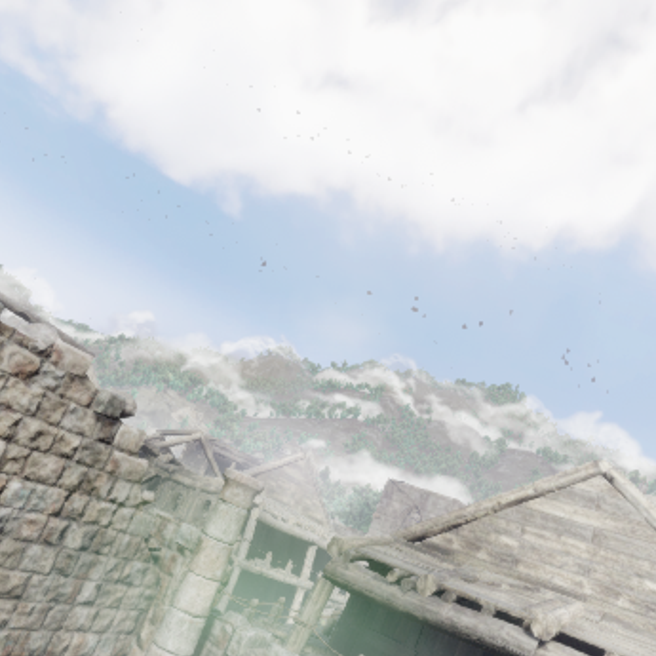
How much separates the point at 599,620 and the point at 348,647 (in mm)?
5470

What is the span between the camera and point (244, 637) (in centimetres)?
981

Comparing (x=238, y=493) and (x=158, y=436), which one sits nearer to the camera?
(x=238, y=493)

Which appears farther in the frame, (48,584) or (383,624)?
(383,624)

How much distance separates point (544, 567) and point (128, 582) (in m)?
8.60

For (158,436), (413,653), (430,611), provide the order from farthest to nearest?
(158,436), (413,653), (430,611)

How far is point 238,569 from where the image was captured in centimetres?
2519

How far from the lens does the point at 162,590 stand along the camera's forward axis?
1067cm

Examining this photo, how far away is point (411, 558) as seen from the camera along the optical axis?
13.0 m

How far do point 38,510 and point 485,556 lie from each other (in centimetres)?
959

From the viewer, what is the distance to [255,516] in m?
26.5

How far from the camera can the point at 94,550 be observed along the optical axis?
9.43m

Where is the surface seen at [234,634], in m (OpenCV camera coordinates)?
(-1.60, 5.31, 9.92)

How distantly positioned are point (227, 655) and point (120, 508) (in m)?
3.09

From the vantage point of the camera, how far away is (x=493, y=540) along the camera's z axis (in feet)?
44.4

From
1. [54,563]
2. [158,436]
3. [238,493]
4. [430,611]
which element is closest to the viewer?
[238,493]

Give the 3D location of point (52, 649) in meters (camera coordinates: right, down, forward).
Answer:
(-4.32, 5.07, 8.98)

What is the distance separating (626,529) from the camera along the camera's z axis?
1226 centimetres

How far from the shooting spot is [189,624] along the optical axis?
7616mm

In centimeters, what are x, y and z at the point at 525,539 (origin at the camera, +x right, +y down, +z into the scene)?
(442, 480, 1320)

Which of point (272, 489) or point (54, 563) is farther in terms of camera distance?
point (272, 489)

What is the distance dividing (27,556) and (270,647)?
4.38 metres

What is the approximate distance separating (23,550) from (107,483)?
1539mm
